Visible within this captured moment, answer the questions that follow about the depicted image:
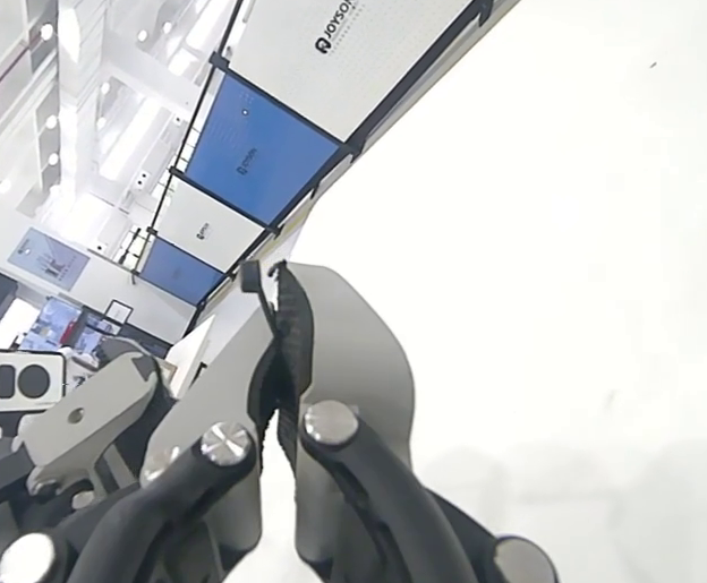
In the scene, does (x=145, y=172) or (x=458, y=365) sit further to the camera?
(x=145, y=172)

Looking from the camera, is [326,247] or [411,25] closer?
[326,247]

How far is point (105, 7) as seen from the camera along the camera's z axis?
19.502 ft

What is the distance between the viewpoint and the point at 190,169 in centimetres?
418.5

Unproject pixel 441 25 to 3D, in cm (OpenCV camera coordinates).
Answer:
(42.6, -132.5, 268.4)

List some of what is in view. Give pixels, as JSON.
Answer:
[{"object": "zip tie", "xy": [252, 279]}]

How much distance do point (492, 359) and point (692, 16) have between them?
18.8 cm

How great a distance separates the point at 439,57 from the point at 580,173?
2.833 meters

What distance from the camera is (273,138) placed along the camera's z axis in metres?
3.645

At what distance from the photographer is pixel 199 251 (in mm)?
5318

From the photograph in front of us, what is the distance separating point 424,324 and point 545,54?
0.692 ft

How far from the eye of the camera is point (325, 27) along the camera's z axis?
9.216ft

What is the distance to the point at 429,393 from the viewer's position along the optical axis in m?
0.294

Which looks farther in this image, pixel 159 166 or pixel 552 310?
pixel 159 166

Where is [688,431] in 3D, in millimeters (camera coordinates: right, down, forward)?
(102, 44, 171)

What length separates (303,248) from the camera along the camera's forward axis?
73.2 centimetres

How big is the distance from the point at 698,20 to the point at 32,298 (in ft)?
21.681

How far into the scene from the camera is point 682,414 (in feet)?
0.572
